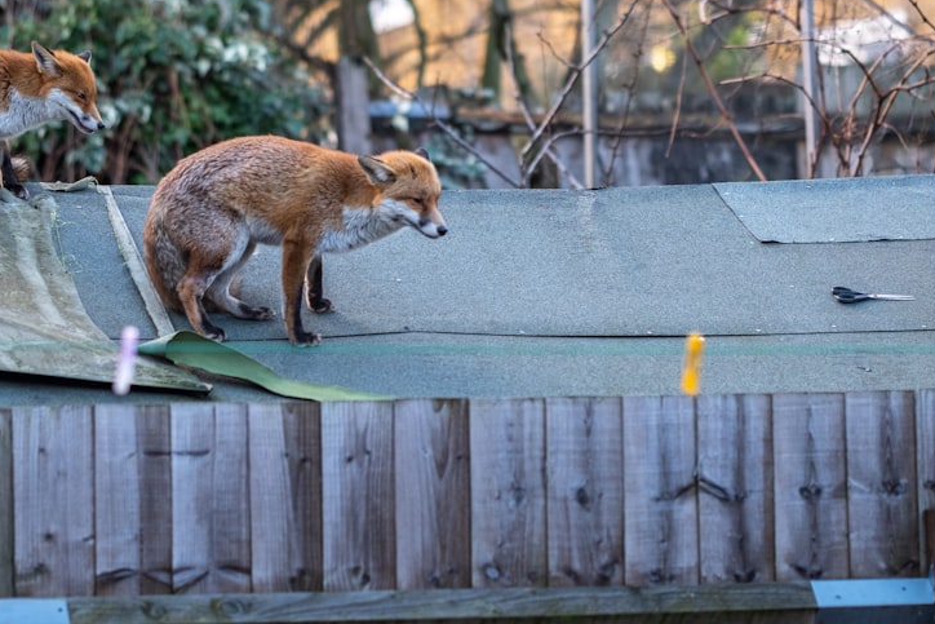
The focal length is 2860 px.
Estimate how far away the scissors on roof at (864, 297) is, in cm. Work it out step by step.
Endpoints: (831, 289), (914, 300)
Actual span ≈ 33.2 cm
Span in the image = √((914 − 831)² + (300 − 289)²) = 84 px
Distance from the camera = focal length × actual span ÷ span in the image = 2860 × 33.2 ÷ 84 = 1130.4 cm
